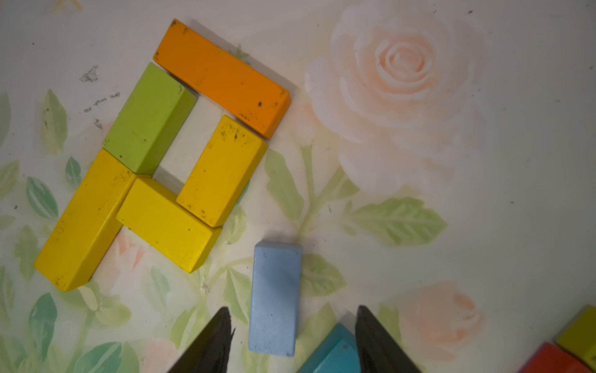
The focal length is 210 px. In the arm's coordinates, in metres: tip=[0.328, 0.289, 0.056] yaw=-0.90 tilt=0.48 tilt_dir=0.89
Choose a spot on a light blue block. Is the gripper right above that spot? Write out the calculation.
Light blue block: pixel (278, 258)
Going straight down, the gripper lands at: (299, 284)
Error right in the picture ≈ -0.013 m
Error up in the picture ≈ 0.013 m
Picture right, in the arm's axes = (cos(yaw), sin(yaw)) = (cos(-0.90), sin(-0.90)) = (0.622, -0.783)
Picture up, in the arm's axes = (-sin(yaw), cos(yaw)) = (0.783, 0.622)
Move = error right × picture right + error up × picture up = -0.013 × (0.622, -0.783) + 0.013 × (0.783, 0.622) = (0.002, 0.018) m
Goal = tip + move = (0.328, 0.289) + (0.002, 0.018) = (0.330, 0.307) m
Length of the move = √(0.002² + 0.018²) = 0.018 m
Lined up (within 0.02 m)? 0.018 < 0.02, so yes
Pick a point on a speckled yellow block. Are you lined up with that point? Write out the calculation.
Speckled yellow block: pixel (88, 227)
Going straight down, the gripper lands at: (299, 284)
Error right in the picture ≈ -0.143 m
Error up in the picture ≈ 0.027 m
Picture right, in the arm's axes = (cos(yaw), sin(yaw)) = (cos(-0.90), sin(-0.90)) = (0.622, -0.783)
Picture up, in the arm's axes = (-sin(yaw), cos(yaw)) = (0.783, 0.622)
Move = error right × picture right + error up × picture up = -0.143 × (0.622, -0.783) + 0.027 × (0.783, 0.622) = (-0.068, 0.129) m
Goal = tip + move = (0.328, 0.289) + (-0.068, 0.129) = (0.260, 0.418) m
Length of the move = √((-0.068)² + 0.129²) = 0.146 m
Lined up (within 0.02 m)? 0.146 ≥ 0.02, so no
